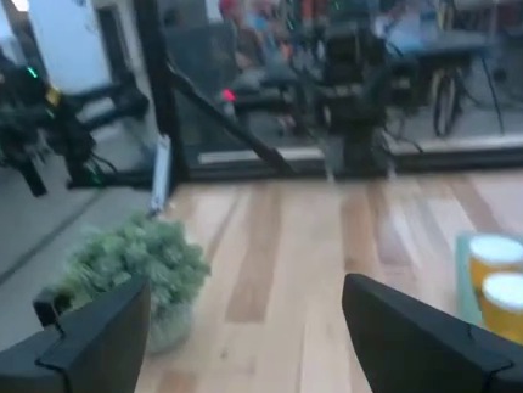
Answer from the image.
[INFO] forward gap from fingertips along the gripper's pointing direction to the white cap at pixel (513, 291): 19.4 centimeters.
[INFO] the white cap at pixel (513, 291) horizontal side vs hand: Right.
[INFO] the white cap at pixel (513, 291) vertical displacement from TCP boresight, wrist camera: Down by 11.7 centimeters.
